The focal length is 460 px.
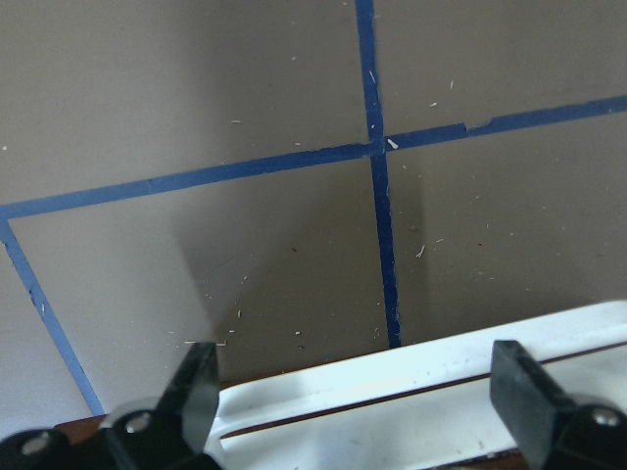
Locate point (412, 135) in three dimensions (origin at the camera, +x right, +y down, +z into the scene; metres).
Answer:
(0.056, -0.060, 0.278)

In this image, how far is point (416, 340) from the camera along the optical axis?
0.349 m

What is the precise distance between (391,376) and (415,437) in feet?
0.100

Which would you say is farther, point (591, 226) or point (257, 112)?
point (591, 226)

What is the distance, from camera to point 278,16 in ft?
0.800

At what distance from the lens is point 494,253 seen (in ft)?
1.046

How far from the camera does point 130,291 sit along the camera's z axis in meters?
0.313

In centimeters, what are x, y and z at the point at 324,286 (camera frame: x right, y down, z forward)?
(0.3, 3.7, 32.1)

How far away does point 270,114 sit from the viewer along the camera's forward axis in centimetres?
26.6

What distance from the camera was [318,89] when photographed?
0.262m

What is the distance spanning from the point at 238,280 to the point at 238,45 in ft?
0.493

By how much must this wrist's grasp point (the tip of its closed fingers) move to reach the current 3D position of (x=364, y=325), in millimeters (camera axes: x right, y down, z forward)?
(21, 29, 180)

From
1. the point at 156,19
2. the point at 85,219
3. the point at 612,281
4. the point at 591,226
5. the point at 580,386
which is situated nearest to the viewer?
the point at 580,386

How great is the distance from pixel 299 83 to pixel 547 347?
18.6 cm

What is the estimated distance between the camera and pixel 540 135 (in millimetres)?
283

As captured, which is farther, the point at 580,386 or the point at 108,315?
the point at 108,315

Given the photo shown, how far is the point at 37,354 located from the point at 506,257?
34.3 centimetres

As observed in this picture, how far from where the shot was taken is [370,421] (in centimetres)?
21.8

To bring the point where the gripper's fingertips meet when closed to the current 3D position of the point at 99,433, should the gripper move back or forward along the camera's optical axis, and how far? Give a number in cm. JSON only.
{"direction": "back", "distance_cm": 6.1}

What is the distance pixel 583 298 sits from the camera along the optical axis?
0.342 meters

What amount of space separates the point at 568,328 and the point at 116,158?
0.260 meters

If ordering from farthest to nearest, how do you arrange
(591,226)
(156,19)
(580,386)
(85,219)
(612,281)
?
1. (612,281)
2. (591,226)
3. (85,219)
4. (156,19)
5. (580,386)

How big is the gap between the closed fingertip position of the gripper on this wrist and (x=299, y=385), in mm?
72

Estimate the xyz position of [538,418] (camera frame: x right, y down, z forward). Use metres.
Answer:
(0.053, 0.045, 0.110)

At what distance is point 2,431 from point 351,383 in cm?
31.8

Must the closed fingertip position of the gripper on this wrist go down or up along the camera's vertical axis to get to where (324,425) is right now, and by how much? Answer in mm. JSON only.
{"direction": "down", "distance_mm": 53}

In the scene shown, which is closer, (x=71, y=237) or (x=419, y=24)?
(x=419, y=24)
